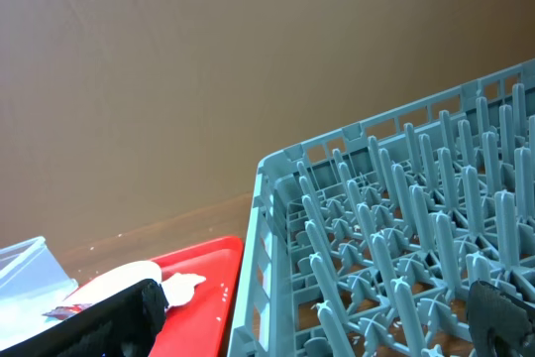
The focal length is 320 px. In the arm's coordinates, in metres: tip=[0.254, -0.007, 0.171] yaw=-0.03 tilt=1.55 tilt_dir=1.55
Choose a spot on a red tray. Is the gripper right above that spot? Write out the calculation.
Red tray: pixel (190, 336)
Spot straight below the gripper: below the picture
Offset right in the picture ~ -0.205 m
Offset up in the picture ~ 0.168 m
Picture right, in the arm's axes = (cos(yaw), sin(yaw)) = (cos(-0.03), sin(-0.03)) = (1.000, -0.030)
Picture up, in the arm's axes = (-sin(yaw), cos(yaw)) = (0.030, 1.000)
Move = offset right * picture right + offset up * picture up = -0.205 * (1.000, -0.030) + 0.168 * (0.030, 1.000) = (-0.200, 0.174) m
Target = tip + move = (0.254, -0.007) + (-0.200, 0.174) = (0.054, 0.167) m
Distance to move = sqrt((-0.200)**2 + 0.174**2) = 0.265 m
Lined up (within 0.02 m)? 0.265 >= 0.02, so no
